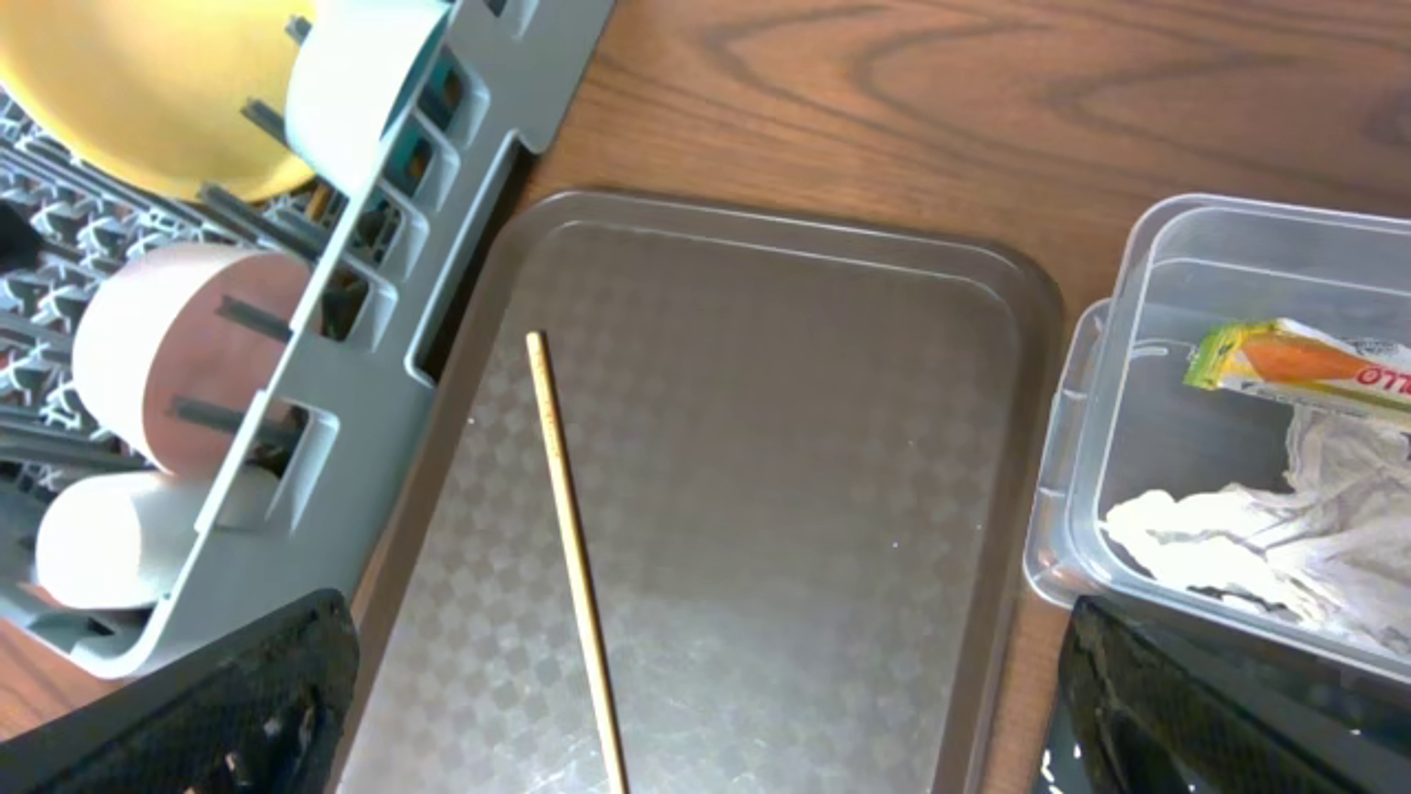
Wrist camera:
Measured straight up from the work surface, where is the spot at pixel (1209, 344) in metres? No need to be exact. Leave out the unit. 0.02
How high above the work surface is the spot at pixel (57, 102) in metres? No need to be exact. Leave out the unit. 0.13
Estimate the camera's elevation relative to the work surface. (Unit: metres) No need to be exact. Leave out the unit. 0.33
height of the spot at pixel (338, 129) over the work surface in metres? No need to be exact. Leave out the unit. 0.10
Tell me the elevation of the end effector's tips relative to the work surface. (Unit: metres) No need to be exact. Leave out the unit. 0.24
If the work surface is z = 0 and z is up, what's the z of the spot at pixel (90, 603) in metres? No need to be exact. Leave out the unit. 0.09
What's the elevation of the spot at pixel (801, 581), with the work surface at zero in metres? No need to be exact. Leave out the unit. 0.00
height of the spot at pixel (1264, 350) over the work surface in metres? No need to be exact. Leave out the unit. 0.03
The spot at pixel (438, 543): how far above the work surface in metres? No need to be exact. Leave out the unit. 0.00
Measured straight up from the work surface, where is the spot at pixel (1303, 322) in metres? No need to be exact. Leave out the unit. 0.05
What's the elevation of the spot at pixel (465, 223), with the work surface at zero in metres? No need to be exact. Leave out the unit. 0.03
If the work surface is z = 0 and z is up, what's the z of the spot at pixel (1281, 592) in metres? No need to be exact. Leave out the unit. 0.02
